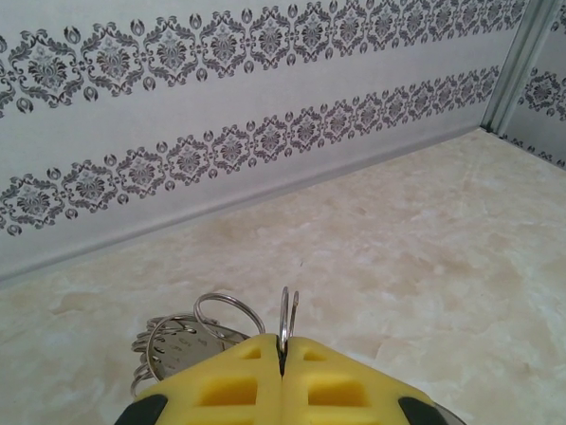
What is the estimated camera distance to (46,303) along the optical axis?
0.388 m

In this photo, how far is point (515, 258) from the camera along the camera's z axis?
1.497ft

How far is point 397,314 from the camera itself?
389 millimetres

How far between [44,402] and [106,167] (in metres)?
0.245

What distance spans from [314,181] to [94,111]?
0.329 m

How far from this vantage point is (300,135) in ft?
1.806

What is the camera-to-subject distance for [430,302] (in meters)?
0.402

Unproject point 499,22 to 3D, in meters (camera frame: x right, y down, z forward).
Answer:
(0.370, -0.325, 0.641)

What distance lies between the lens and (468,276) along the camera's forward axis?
43.2 cm

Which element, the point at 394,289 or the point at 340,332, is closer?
the point at 340,332

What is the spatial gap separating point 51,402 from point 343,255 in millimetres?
326

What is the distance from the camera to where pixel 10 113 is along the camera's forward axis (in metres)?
0.353

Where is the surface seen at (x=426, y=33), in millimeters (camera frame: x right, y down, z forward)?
(219, -273, 572)

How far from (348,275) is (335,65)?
0.289m

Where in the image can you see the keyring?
(287, 317)

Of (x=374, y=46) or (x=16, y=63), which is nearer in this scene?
(x=16, y=63)

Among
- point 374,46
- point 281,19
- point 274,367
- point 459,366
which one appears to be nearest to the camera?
point 274,367

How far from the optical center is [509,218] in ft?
1.694

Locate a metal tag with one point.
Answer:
(182, 339)
